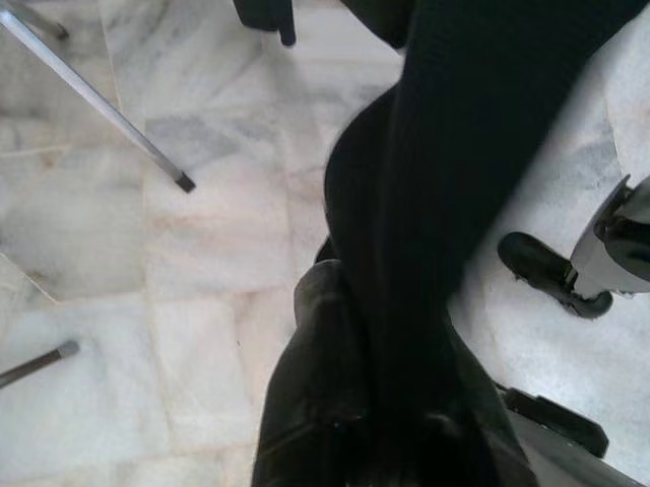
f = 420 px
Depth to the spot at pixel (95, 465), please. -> 0.711 m.
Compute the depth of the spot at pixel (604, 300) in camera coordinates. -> 0.656 m.
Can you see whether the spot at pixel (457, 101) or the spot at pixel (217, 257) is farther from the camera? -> The spot at pixel (217, 257).
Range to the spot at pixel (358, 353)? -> 0.066 m.
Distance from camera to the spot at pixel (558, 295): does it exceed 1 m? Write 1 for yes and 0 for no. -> 0
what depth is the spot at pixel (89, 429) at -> 0.722 m.
